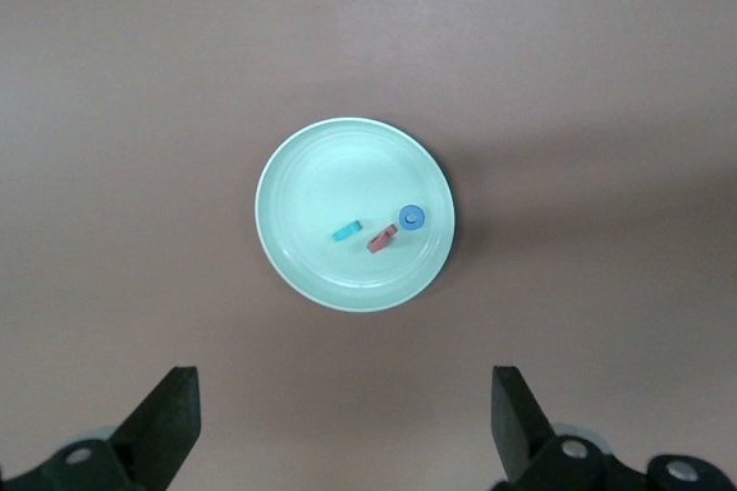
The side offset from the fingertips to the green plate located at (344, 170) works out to 2.4 centimeters to the left.
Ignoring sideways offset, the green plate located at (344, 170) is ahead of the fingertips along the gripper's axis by 33.6 centimeters.
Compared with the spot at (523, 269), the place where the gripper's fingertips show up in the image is lower.
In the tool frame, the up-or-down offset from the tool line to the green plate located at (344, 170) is 5.2 centimeters up.
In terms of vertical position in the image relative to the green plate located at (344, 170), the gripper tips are further down.
